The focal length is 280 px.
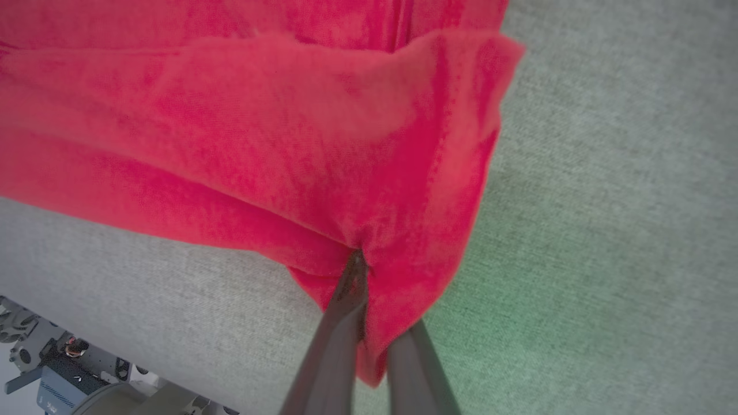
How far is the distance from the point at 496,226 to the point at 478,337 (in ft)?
0.128

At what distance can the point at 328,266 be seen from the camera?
9.8 cm

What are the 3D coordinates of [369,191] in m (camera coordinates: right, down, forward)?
(0.001, -0.005, 0.090)

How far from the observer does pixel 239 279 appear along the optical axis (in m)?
0.113

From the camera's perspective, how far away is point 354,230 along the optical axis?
9.1cm

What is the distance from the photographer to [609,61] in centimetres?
7.9

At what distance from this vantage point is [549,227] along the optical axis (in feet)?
0.289

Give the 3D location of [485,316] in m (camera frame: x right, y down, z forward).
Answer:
(0.039, 0.036, 0.095)

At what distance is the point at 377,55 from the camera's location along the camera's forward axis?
82 millimetres

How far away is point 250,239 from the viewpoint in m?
0.101

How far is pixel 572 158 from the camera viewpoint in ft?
0.277

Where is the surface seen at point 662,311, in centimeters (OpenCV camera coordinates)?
(9.4, 3.3, 8.7)

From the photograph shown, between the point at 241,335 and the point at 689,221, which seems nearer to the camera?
the point at 689,221

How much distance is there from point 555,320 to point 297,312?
9.1cm

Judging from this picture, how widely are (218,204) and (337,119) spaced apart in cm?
5.4

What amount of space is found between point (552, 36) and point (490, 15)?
19 millimetres

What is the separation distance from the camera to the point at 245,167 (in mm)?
95

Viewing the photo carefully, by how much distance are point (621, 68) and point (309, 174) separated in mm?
98

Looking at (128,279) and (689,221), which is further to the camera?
(128,279)

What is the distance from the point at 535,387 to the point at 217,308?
12.4cm
